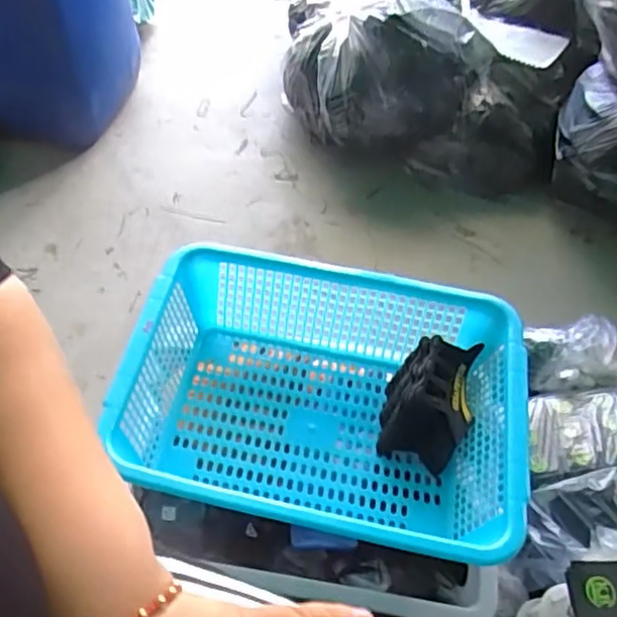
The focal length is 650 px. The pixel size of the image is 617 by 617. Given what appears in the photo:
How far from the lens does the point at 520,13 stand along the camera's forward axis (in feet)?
3.91

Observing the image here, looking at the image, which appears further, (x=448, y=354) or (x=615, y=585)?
(x=448, y=354)

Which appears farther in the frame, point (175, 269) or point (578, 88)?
point (578, 88)

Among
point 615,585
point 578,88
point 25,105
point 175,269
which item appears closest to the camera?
point 615,585

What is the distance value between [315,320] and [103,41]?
723mm

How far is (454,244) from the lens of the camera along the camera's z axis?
1.13 meters

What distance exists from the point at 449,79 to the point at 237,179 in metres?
0.40

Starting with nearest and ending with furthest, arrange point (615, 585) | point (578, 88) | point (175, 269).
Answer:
point (615, 585) < point (175, 269) < point (578, 88)

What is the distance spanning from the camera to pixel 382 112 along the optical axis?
1.10 metres

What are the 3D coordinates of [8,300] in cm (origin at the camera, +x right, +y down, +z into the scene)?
(-14.5, -0.4, 29.9)

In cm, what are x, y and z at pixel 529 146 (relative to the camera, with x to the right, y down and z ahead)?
(34.3, -25.3, 108.4)

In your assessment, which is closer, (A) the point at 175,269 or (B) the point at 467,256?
(A) the point at 175,269

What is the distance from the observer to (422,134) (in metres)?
1.11

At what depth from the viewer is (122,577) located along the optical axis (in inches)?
10.05

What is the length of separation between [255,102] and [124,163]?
298 millimetres

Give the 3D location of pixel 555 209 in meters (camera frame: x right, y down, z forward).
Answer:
(0.400, -0.160, 1.127)

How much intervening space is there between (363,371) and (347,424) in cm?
7.5

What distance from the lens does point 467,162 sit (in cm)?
113.9

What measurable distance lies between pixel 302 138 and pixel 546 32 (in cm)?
44.2

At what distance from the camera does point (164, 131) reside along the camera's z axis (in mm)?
1270

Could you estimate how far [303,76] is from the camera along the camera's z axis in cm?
119.7

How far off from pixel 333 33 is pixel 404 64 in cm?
13.5

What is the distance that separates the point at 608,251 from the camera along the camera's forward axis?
3.617ft
